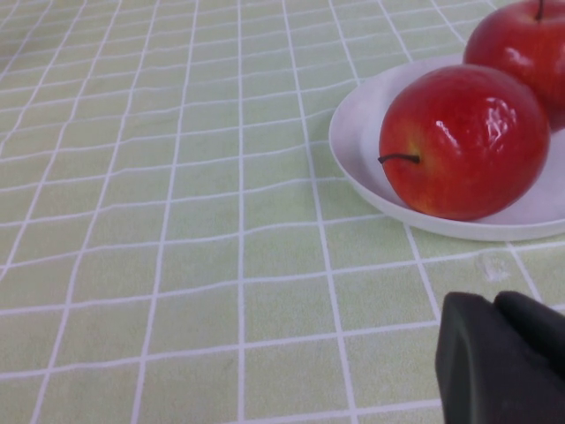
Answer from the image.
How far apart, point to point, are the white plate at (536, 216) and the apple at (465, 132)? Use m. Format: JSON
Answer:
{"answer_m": 0.079}
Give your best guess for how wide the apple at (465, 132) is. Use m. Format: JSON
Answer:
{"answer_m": 0.082}
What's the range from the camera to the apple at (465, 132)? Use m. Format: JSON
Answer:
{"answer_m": 0.250}
